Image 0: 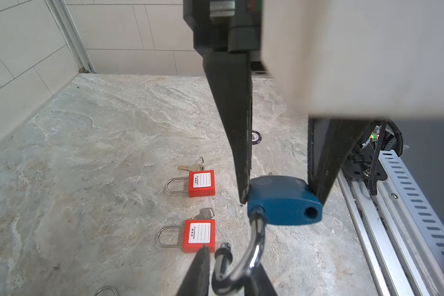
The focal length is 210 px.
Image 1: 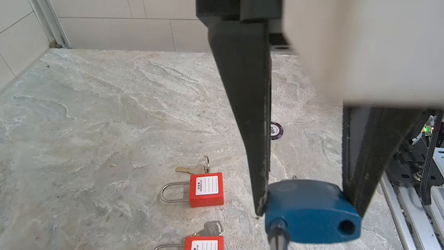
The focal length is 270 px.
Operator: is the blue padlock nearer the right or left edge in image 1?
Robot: right
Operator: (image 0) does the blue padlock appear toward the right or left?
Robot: right
